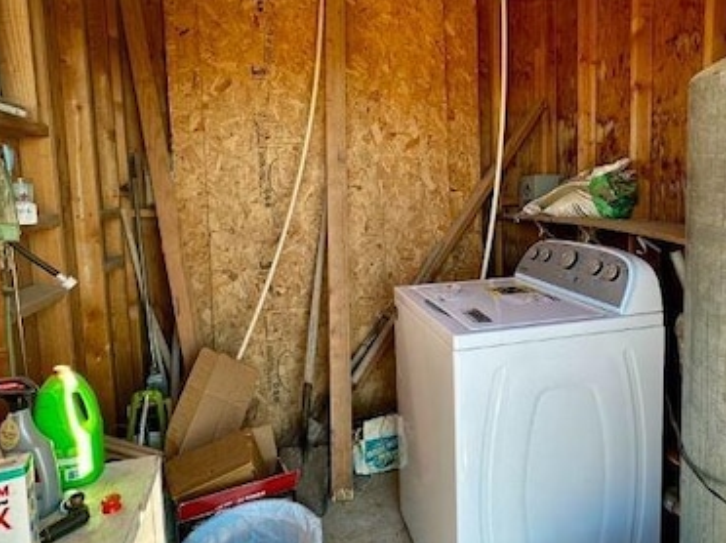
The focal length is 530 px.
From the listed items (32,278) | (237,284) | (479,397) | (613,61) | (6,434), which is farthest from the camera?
(237,284)

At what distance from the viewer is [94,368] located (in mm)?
2030

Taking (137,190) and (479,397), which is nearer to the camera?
(479,397)

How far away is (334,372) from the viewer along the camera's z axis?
7.61 ft

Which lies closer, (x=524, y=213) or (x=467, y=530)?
(x=467, y=530)

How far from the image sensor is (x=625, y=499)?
153 cm

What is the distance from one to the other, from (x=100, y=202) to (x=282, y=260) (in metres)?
0.78

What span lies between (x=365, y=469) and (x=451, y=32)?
211cm

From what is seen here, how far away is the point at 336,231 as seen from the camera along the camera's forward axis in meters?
2.25

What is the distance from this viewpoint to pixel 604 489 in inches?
59.4

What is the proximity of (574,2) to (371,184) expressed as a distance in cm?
134

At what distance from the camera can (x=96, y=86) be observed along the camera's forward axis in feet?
7.21

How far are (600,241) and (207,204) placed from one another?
1.73m

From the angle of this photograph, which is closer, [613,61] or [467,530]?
[467,530]

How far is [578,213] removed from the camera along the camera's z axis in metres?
2.01

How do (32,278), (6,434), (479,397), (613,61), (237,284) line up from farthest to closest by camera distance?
(237,284)
(613,61)
(32,278)
(479,397)
(6,434)

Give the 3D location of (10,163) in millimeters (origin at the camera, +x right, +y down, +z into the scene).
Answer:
(-946, -302, 1515)

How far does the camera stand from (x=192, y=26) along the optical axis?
7.61 feet

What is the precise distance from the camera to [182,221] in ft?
8.05

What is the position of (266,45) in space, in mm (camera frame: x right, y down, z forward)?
(-429, -1031, 2372)

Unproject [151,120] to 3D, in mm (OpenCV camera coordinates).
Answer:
(-908, -668, 2351)

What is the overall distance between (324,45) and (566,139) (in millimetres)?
1295

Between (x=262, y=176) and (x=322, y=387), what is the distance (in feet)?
3.46
